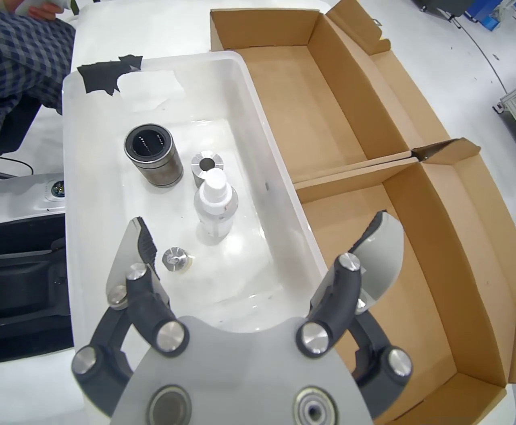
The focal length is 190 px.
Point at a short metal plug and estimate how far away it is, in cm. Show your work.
Pixel: (176, 257)
Opposite edges: (167, 269), (185, 251)
Size in the image = sqrt((185 - 167)^2 + (269 - 251)^2) = 25 px
Physical size: about 2.4 cm
Distance = focal length * physical size / size in the image = 190 * 2.4 / 25 = 18.2 cm
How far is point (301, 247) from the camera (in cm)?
18.2
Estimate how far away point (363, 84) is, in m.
0.296
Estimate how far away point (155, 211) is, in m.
0.252
